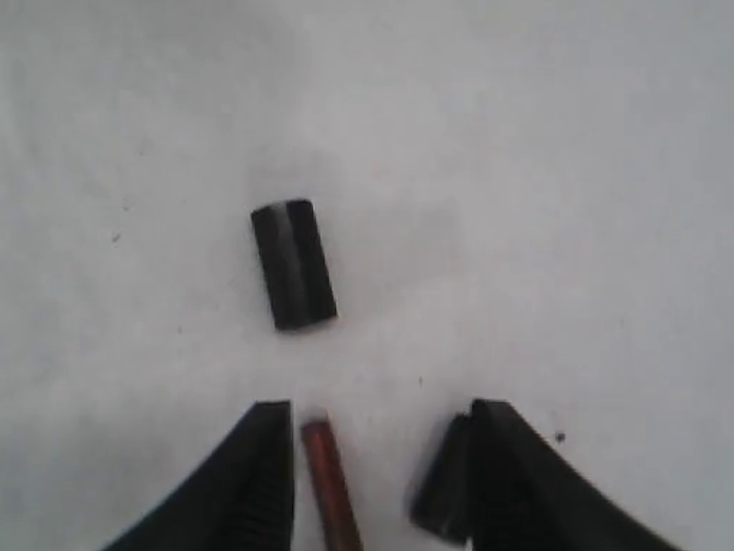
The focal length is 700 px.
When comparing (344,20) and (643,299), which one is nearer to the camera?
(344,20)

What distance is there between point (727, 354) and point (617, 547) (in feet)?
0.76

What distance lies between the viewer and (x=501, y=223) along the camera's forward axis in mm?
243

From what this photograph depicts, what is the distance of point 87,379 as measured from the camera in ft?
0.60

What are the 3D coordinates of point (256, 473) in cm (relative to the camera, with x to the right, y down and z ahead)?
(-1.4, 2.5, 9.2)

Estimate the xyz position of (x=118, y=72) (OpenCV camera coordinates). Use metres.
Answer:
(-0.070, -0.057, 0.199)

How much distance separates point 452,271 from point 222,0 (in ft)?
0.36

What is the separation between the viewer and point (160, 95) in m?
0.20

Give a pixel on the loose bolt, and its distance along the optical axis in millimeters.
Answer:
(338, 525), 190 millimeters

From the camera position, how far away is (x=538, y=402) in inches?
9.32

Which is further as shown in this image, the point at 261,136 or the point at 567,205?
the point at 567,205

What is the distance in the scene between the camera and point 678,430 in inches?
10.20

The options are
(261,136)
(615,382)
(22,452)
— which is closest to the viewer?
(22,452)

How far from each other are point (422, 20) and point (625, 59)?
0.09m

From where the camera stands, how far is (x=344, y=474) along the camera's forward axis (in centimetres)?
20.5

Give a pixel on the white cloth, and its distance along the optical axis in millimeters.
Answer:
[630, 169], 271 millimeters

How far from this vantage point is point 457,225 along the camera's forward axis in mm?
236

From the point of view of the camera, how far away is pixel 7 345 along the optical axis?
0.18m

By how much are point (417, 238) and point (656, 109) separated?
126mm
